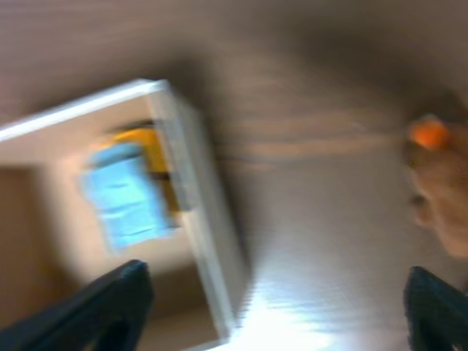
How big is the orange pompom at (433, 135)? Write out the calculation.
Actual span ≈ 2.8 cm
Edge pixels: (415, 125), (446, 142)
Span in the image = √((446 − 415)² + (142 − 125)²) = 35 px
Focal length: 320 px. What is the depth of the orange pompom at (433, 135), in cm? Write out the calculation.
Distance from the camera = focal length × actual span ÷ span in the image = 320 × 2.8 ÷ 35 = 25.6 cm
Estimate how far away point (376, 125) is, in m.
0.307
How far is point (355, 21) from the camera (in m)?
0.311
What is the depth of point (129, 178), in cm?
23.6
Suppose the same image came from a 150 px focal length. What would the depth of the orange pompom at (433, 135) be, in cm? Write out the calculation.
Distance from the camera = focal length × actual span ÷ span in the image = 150 × 2.8 ÷ 35 = 12.0 cm
